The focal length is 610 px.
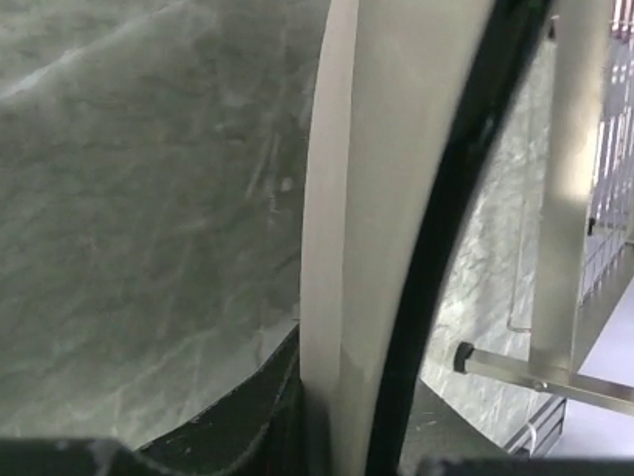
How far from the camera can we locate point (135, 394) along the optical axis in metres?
0.202

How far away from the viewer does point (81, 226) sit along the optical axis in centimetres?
17.7

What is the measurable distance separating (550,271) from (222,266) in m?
0.244

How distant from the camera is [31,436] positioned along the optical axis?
0.174 m

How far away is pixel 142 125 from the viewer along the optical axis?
7.40 inches

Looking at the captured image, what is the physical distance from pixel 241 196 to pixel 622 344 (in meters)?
0.667

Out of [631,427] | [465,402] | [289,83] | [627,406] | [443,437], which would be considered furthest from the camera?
[631,427]

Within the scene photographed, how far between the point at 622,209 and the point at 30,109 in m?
0.657

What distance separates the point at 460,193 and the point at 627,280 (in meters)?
0.611

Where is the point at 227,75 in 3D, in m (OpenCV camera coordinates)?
(-0.030, -0.055, 0.212)

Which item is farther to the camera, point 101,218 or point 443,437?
point 101,218

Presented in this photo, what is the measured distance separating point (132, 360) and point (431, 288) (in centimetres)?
15.4

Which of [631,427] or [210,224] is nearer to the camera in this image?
[210,224]

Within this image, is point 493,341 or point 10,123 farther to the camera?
point 493,341

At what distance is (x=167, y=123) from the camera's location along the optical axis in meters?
0.195

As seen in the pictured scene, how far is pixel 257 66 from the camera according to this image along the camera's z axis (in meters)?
0.223

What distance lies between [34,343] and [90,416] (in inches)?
1.27

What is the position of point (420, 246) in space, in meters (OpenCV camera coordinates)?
(0.011, 0.001, 0.065)

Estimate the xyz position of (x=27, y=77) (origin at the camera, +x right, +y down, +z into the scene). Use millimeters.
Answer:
(-71, -40, 159)

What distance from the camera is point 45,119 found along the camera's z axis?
0.164m

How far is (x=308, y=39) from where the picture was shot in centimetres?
24.3

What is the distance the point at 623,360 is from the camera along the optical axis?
2.394 feet

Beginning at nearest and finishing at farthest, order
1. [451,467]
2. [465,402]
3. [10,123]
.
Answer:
[451,467] < [10,123] < [465,402]
